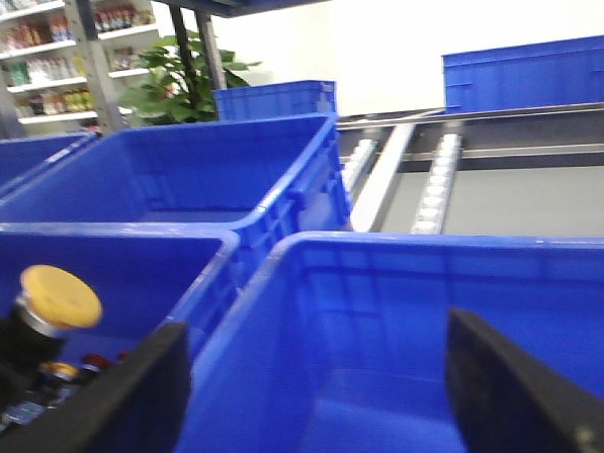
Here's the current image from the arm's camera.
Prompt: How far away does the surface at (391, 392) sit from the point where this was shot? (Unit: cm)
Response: The surface at (391, 392) sits about 45.3 cm away.

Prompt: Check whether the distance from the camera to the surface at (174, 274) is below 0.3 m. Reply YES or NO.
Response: NO.

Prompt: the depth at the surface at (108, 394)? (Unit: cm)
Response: Depth: 9.1 cm.

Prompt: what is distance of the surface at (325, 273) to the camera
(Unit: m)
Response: That's 0.432 m.

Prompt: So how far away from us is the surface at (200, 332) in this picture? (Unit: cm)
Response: Around 39.5 cm.

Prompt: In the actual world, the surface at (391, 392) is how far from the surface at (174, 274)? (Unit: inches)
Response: Straight line: 9.4 in.

